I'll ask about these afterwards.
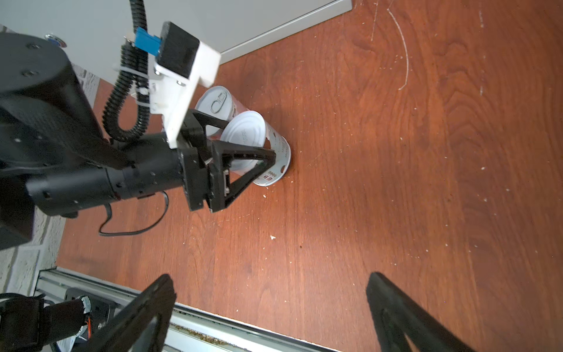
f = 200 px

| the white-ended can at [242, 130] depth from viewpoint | 24.5 cm. |
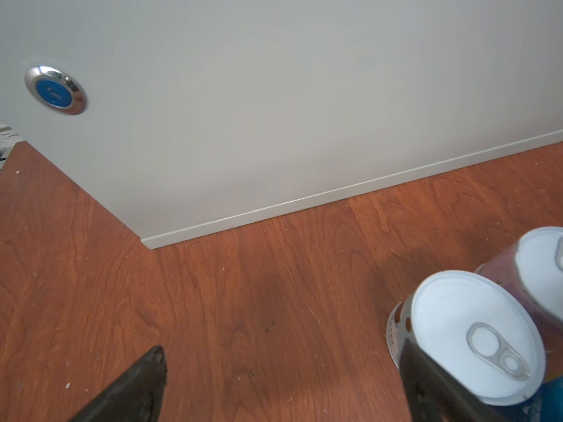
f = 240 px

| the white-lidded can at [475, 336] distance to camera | 14.9 cm. |
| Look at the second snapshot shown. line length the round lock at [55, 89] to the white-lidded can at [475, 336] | 29.4 cm. |
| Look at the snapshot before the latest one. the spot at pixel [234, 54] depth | 37.6 cm. |
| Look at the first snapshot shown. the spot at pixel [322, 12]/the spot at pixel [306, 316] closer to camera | The spot at pixel [306, 316]. |
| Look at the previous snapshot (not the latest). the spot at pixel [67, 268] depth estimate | 52.4 cm. |
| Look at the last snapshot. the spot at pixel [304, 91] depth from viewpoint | 17.9 cm. |
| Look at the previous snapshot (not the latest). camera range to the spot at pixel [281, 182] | 28.4 cm. |
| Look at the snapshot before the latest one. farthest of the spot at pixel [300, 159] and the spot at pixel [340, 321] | The spot at pixel [300, 159]. |
